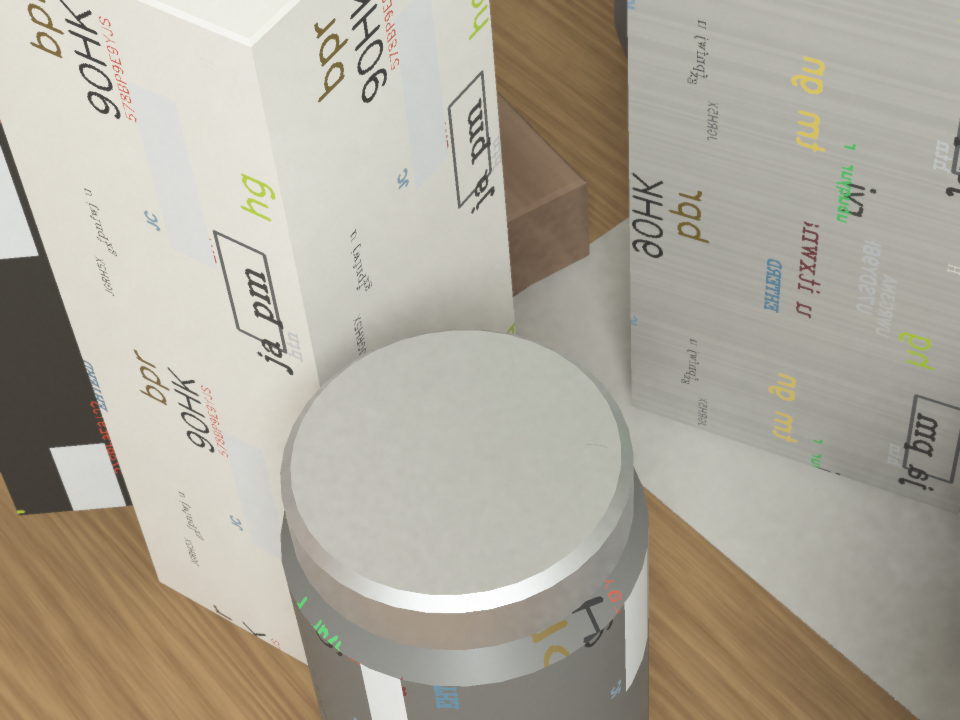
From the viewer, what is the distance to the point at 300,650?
470 millimetres

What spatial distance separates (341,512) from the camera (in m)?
0.318

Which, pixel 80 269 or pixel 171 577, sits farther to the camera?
pixel 171 577

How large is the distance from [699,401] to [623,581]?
0.181 meters

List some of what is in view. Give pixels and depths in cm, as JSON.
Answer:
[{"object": "jar", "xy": [468, 536], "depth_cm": 31.3}]

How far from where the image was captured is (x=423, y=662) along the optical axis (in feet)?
1.046

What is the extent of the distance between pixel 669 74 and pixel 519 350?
110mm

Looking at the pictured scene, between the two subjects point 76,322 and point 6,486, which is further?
point 6,486

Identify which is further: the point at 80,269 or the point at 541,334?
the point at 541,334

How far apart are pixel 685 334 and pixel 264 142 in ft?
0.611

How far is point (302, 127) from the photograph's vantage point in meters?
0.330

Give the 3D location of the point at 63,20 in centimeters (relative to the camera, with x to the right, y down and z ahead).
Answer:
(-7.1, -5.8, 33.4)

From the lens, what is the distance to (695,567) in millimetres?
486

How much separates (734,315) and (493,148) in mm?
102

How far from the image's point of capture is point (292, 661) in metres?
0.476

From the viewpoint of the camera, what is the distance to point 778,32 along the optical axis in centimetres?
40.1

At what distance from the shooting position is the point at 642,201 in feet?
1.500

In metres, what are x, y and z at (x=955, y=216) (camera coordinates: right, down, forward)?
(0.101, -0.031, 0.416)
